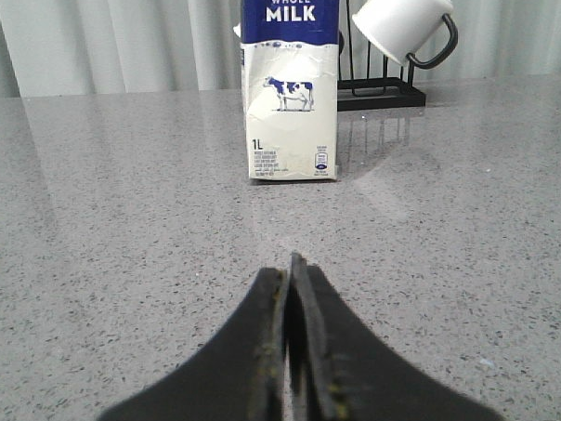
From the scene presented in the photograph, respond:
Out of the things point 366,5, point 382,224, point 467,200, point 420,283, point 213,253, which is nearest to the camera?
point 420,283

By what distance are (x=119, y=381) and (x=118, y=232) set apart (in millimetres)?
139

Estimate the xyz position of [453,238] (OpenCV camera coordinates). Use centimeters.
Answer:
(11.2, 1.8, 29.4)

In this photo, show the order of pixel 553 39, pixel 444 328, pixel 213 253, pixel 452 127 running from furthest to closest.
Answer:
pixel 553 39 → pixel 452 127 → pixel 213 253 → pixel 444 328

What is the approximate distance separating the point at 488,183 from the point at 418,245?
0.121m

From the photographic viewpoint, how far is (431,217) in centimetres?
32.1

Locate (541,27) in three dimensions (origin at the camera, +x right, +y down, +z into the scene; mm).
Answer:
(428, -300, 733)

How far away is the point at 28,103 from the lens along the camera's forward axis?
27.77 inches

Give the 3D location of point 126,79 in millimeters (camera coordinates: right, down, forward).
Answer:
(-248, -212, 736)

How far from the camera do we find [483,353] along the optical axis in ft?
0.676

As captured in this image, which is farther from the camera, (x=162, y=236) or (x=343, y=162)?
(x=343, y=162)

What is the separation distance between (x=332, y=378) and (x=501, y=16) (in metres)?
0.800

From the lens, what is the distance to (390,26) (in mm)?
521

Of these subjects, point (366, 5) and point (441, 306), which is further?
point (366, 5)

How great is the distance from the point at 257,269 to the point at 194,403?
21.4 centimetres

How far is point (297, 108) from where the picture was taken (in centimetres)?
35.2

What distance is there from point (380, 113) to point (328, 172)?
23.0 cm

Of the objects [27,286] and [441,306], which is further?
[27,286]

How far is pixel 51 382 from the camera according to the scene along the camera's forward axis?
0.205 meters

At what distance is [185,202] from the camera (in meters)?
0.362

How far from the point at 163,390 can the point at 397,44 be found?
54.0 cm

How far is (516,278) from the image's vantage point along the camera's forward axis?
0.254 meters

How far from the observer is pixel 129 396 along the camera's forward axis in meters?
0.194
